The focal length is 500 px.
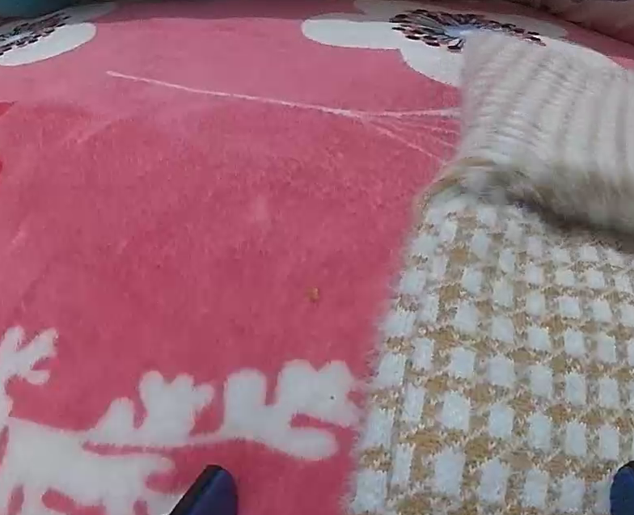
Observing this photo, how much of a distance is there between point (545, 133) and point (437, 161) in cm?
5.5

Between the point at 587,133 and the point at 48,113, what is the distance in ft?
0.892

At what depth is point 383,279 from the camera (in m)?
0.152

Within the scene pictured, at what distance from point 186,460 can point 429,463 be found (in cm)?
5.8

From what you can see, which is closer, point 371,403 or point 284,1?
point 371,403

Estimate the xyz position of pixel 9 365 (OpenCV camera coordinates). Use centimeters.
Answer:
(-9.7, 2.8, 13.1)

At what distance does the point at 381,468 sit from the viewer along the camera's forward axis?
9.6 centimetres

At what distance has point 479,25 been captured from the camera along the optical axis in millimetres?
394

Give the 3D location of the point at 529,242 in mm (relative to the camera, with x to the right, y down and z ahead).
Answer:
(65, -6, 145)

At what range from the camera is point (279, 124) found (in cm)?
23.1

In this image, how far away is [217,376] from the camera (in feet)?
0.419

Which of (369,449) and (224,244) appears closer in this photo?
(369,449)

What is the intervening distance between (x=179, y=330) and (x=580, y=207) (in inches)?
5.26

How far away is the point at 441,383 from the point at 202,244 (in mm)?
93

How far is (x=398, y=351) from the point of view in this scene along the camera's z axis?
117 mm

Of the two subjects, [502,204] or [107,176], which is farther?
[107,176]

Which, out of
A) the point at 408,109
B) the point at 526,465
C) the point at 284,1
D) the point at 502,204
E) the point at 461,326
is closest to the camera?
the point at 526,465

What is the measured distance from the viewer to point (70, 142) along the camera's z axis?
0.221m

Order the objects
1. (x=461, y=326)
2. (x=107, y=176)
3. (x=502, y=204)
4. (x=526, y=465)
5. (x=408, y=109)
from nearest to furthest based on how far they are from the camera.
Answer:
(x=526, y=465), (x=461, y=326), (x=502, y=204), (x=107, y=176), (x=408, y=109)

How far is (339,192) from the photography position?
0.605 feet

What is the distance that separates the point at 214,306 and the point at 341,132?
4.57 inches

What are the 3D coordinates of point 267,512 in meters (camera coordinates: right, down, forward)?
(-0.013, 0.056, 0.101)

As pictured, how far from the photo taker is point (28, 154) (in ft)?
0.715
